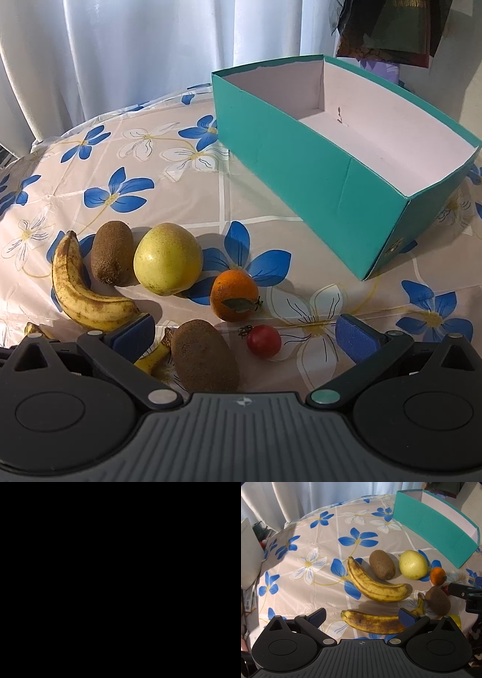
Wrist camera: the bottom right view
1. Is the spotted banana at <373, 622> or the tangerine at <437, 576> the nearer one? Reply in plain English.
The spotted banana, it seems.
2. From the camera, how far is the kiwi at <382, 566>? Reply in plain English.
Roughly 21.4 cm from the viewpoint.
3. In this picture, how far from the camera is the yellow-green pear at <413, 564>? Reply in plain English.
The yellow-green pear at <413, 564> sits about 19.9 cm away.
